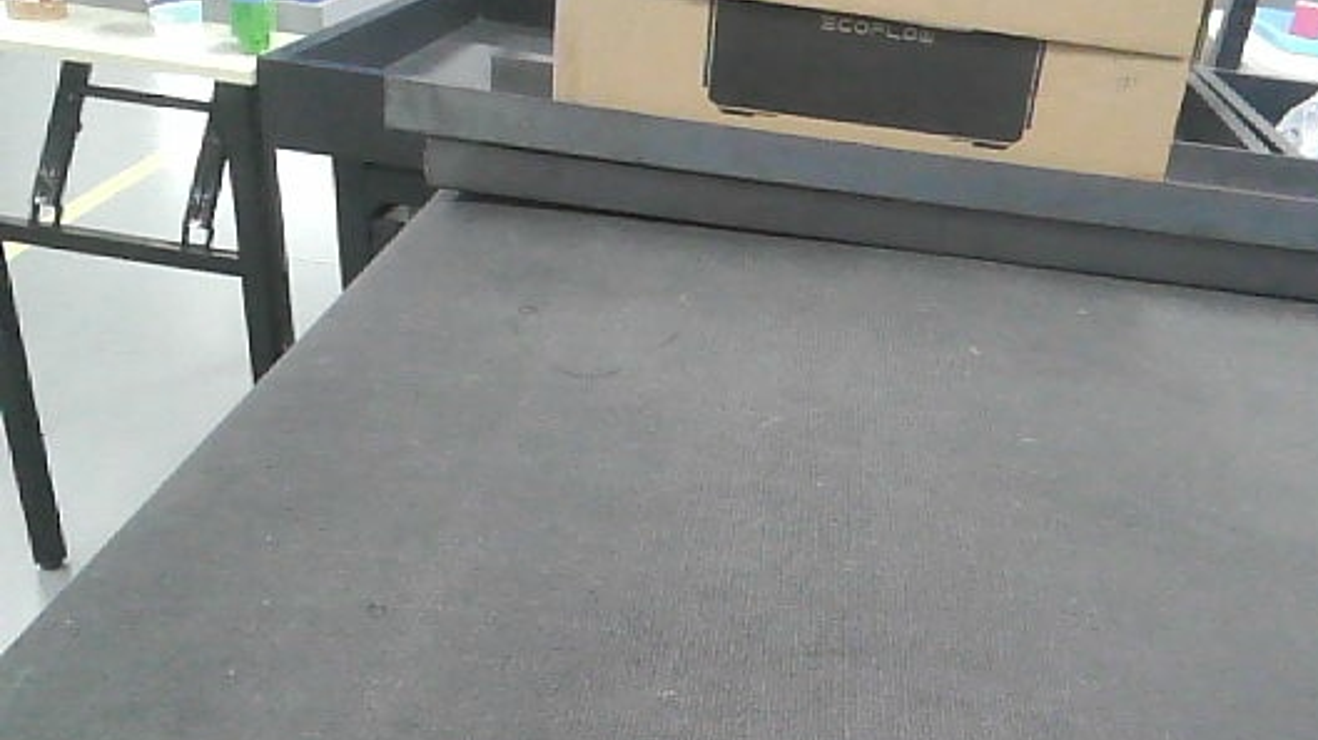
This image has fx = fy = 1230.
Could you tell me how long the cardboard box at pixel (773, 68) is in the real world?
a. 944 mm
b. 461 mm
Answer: b. 461 mm
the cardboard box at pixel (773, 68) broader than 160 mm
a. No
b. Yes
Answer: a. No
